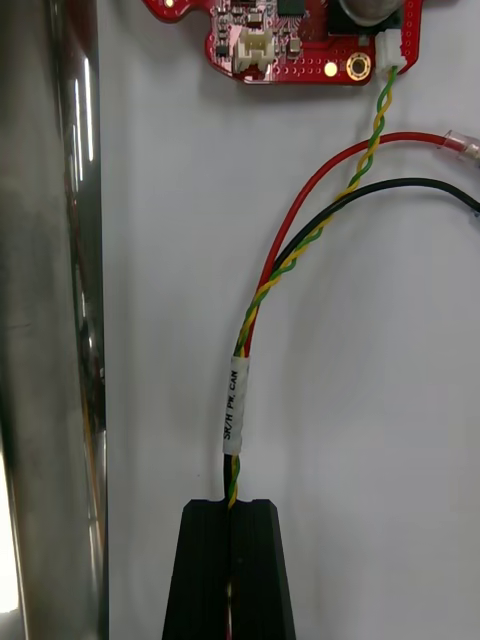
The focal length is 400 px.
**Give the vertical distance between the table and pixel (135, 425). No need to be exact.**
It's 0 cm up.

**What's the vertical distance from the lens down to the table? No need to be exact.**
It's 11 cm up.

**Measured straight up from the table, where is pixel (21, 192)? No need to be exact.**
It's 2 cm up.

